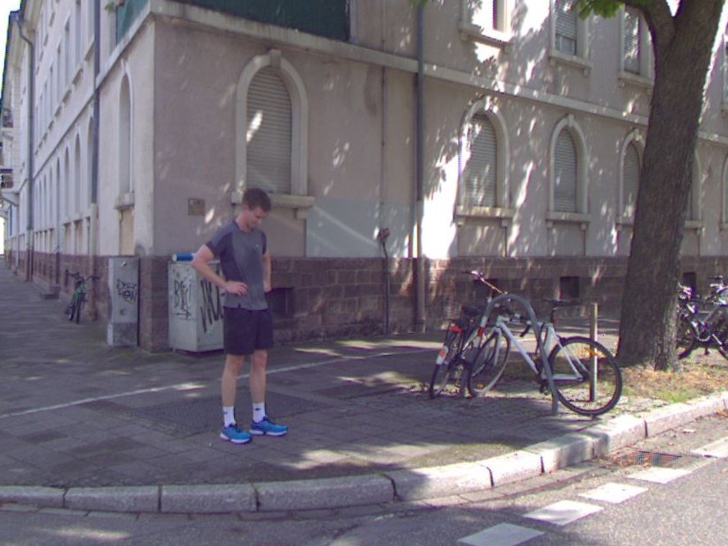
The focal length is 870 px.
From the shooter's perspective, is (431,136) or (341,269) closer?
(341,269)

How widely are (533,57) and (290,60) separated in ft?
21.9

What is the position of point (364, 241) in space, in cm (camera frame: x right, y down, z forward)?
(-1, -46, 1331)

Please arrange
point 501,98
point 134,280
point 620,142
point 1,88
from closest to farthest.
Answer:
point 134,280, point 501,98, point 620,142, point 1,88

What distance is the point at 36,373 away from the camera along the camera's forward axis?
897 centimetres

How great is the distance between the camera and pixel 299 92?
12.0 m

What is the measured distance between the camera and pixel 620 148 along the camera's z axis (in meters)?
19.8

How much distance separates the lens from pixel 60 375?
8.84 meters

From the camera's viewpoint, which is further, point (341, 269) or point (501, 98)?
point (501, 98)

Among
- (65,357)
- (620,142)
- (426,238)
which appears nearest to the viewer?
(65,357)

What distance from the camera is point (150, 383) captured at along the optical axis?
8.44 metres

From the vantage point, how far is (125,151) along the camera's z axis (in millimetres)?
12404

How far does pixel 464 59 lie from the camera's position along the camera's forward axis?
1524 centimetres

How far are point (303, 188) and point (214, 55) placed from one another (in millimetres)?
2278

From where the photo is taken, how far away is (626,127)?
2006 cm

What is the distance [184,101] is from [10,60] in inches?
1321

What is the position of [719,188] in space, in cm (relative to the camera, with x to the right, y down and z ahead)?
(877, -208, 2430)

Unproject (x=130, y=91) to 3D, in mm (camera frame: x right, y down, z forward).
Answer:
(-3157, -2389, 11538)

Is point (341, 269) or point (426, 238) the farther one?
point (426, 238)

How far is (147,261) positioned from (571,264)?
10100 millimetres

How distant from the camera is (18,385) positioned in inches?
325

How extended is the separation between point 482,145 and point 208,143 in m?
6.60

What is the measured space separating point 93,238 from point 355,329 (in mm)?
4989
